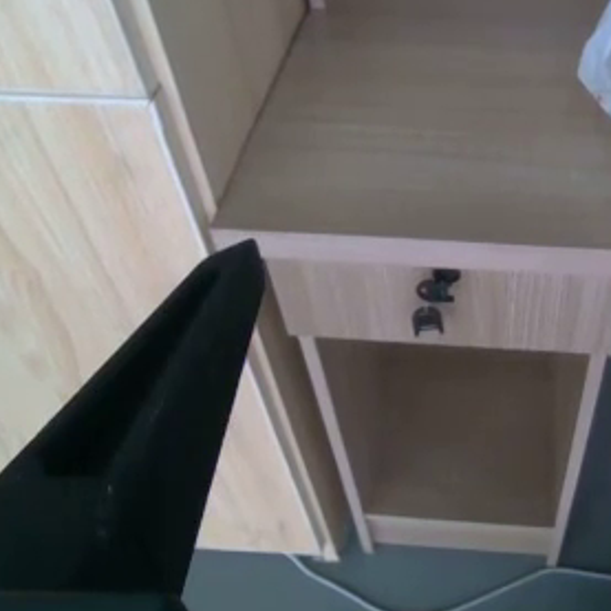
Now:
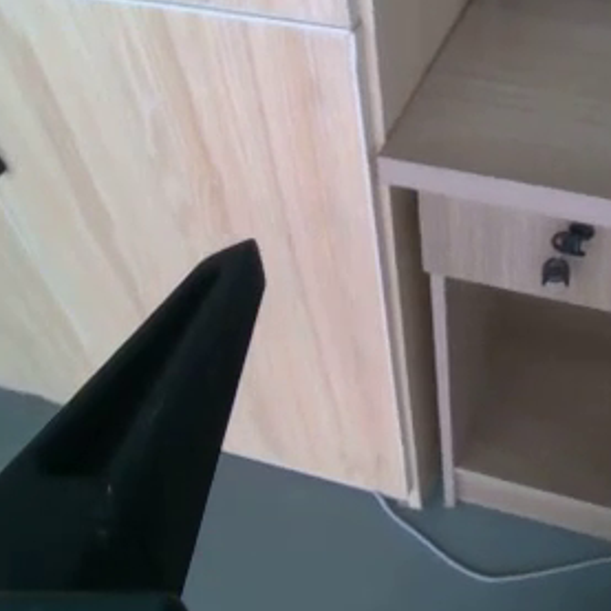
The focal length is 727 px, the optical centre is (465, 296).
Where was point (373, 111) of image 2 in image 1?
[196, 179]
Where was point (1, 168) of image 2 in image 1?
out of view
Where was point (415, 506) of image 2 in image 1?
[331, 558]
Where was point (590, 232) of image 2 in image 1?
[455, 276]
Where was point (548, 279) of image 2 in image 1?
[420, 328]
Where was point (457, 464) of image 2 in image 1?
[367, 511]
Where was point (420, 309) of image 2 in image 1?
[295, 369]
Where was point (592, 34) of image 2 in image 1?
[431, 55]
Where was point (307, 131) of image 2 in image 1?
[124, 211]
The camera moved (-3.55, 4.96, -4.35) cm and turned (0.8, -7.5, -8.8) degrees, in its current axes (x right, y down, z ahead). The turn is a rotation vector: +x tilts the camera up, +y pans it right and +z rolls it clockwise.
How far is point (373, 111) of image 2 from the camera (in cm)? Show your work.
Same point in image 1: (196, 179)
Lens distortion: small
With the camera's turn undone = (196, 179) rotated by (-0.8, 7.5, 8.8) degrees = (319, 162)
Parallax in x = 319 - 373 = -54 px
Pixels from centre = 319 - 465 = -146 px
Depth = (focal length * move right - pixels from centre * move ahead) / parallax = (727 * (-3.55) - (-146) * (-4.35)) / (-54) = (-2580.85 - 635.1) / (-54) = -3215.95 / (-54) = 59.6 cm
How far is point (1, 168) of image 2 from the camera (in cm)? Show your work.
Same point in image 1: out of view, so can't triangulate
Estimated depth ≈ 72.3 cm
